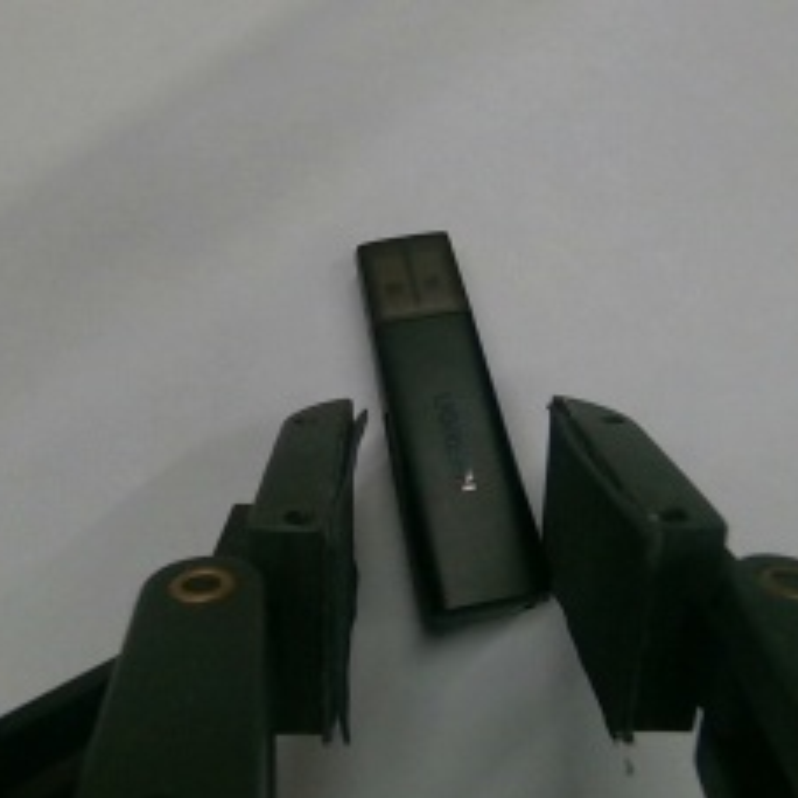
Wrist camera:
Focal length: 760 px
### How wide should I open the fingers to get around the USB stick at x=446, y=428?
about 1.7 centimetres

